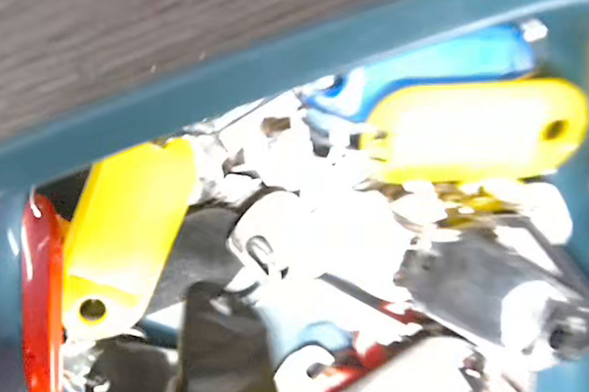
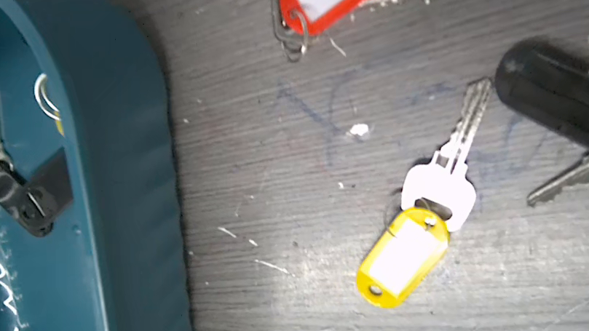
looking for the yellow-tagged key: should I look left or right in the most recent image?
right
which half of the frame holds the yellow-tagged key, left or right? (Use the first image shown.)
right
